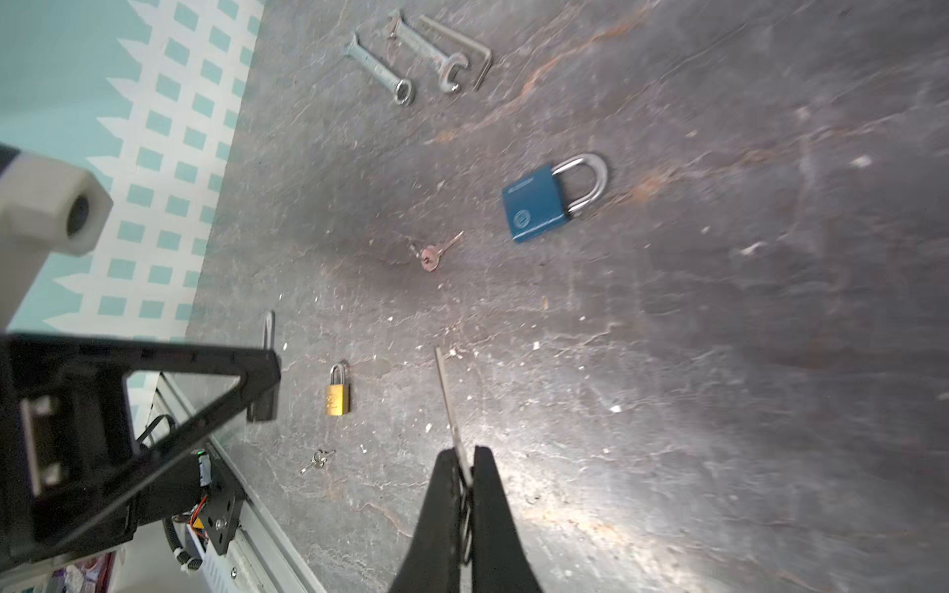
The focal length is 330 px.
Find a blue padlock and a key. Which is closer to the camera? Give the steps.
Blue padlock: at (535, 208), depth ≈ 20.2 cm
Key: at (433, 252), depth ≈ 26.4 cm
Comparison: 20.2 < 26.4
Closer: blue padlock
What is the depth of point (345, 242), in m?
0.337
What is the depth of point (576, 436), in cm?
18.3
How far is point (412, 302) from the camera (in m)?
0.271
